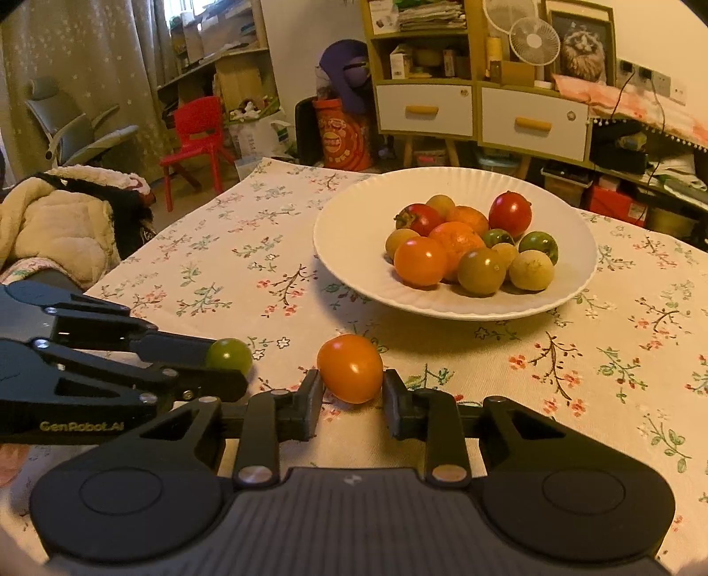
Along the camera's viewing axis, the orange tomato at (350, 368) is 13.7 cm out.
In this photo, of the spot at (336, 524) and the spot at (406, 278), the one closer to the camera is the spot at (336, 524).
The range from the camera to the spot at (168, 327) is 24.3 cm.
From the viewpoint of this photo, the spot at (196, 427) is 7.1 cm away.
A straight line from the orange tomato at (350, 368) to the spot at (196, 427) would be 7.7 cm long.
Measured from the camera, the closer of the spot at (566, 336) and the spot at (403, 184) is the spot at (566, 336).
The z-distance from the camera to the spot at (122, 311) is 16.5 cm.
